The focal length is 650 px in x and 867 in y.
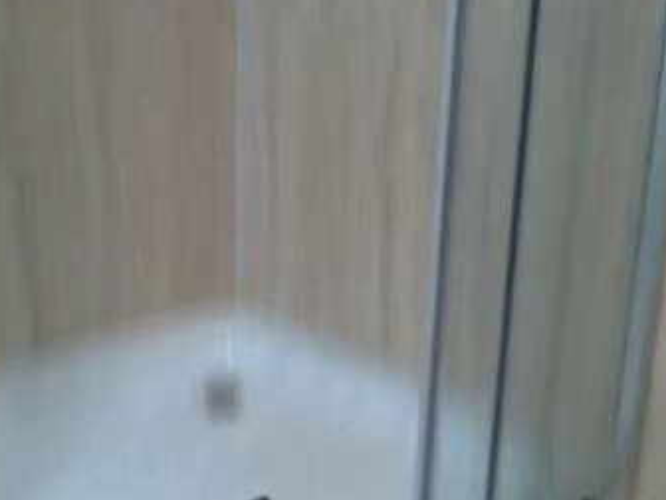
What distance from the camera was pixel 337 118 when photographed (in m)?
1.073

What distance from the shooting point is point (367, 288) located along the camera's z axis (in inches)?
41.65

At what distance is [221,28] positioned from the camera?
122.0 centimetres

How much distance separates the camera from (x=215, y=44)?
1229 millimetres

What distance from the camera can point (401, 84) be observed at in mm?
999

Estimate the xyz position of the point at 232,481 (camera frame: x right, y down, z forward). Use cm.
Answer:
(-12.6, 22.2, 83.2)

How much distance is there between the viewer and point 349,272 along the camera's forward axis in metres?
1.082

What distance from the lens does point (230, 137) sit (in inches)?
48.85

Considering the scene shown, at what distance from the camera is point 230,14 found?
1209 mm

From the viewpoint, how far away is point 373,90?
1.039 metres
